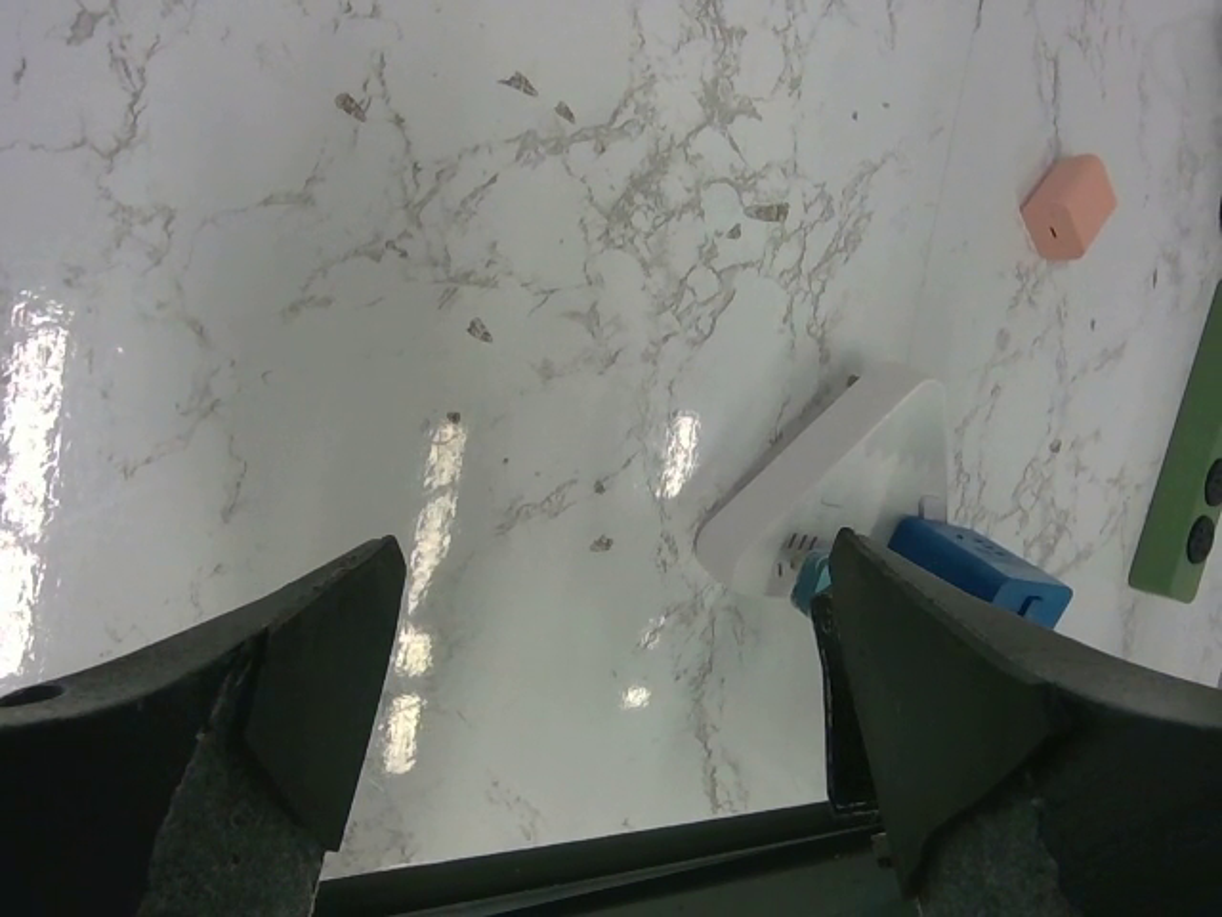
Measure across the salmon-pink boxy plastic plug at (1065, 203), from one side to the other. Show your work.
Real size ≈ 4.3 cm
Edge pixels: (1039, 183), (1098, 228)
Size in pixels = √((1098 − 1039)² + (228 − 183)²) = 74 px
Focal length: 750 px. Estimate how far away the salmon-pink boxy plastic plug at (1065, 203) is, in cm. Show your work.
Distance = focal length × real size / size in pixels = 750 × 4.3 / 74 = 43.6 cm
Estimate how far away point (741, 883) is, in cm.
39.7
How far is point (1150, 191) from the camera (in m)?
0.498
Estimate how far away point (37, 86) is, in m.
0.206
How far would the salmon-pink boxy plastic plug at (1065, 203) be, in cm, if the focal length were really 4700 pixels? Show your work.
Distance = focal length × real size / size in pixels = 4700 × 4.3 / 74 = 273.1 cm
